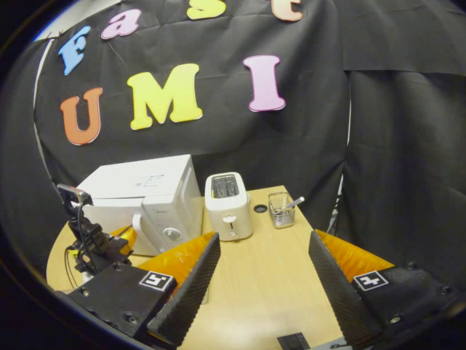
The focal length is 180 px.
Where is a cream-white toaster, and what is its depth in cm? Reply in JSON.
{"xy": [228, 206], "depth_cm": 48.2}
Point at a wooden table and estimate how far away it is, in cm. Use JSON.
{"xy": [262, 286], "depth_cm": 36.7}
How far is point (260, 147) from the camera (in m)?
0.866
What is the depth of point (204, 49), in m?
0.664
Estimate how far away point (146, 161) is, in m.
0.596
